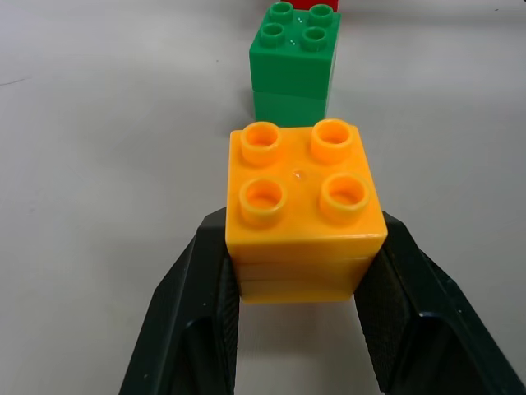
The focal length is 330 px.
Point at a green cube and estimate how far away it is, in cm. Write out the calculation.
Location: (294, 62)
Endpoints: (253, 43), (334, 53)
Span in pixels = √((334 - 253)² + (53 - 43)²) = 82 px
Actual span ≈ 3.1 cm
Depth = focal length · actual span / span in pixels = 330 · 3.1 / 82 = 12.5 cm
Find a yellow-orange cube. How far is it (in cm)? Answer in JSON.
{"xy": [301, 206], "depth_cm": 7.0}
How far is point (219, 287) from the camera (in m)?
0.06
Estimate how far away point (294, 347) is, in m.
0.09
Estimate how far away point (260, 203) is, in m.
0.07
